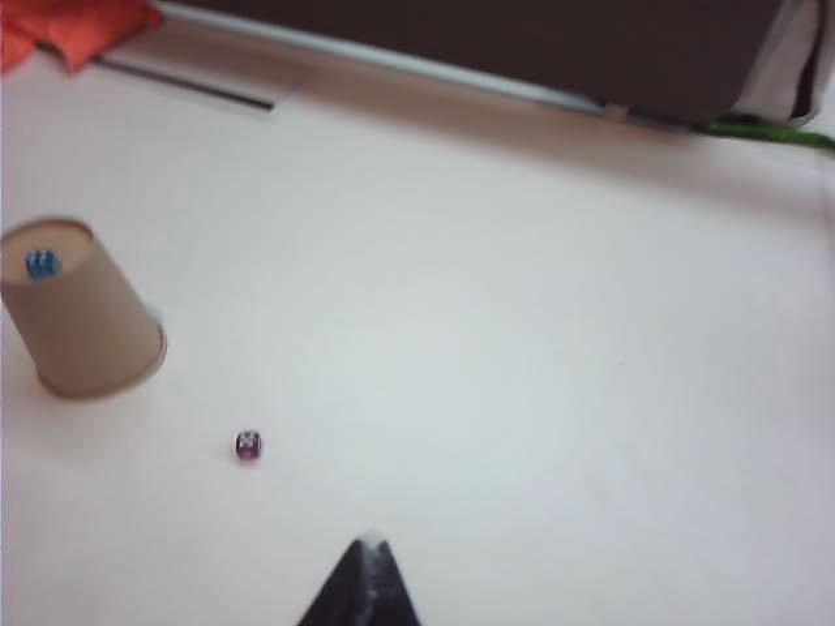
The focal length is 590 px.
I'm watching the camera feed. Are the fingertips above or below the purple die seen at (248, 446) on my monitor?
below
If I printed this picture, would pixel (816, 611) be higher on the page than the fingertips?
no
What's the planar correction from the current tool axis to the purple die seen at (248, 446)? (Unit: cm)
9.4 cm left, 15.7 cm down
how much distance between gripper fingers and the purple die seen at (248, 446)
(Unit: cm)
roughly 25.7 cm
